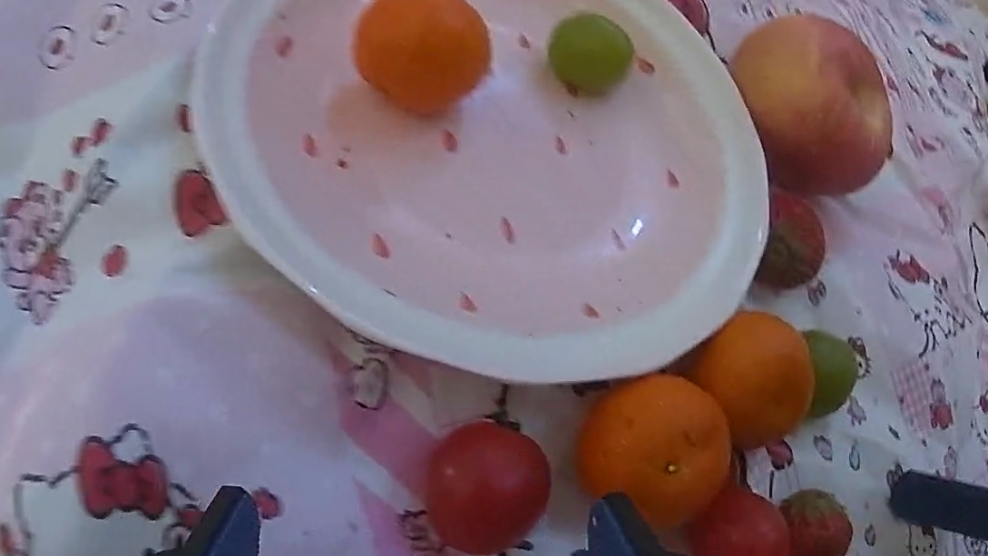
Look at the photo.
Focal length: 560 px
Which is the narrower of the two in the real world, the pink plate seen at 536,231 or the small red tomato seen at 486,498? the small red tomato
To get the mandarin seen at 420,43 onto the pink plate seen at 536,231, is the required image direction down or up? down
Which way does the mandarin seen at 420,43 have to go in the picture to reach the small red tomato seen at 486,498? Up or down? down
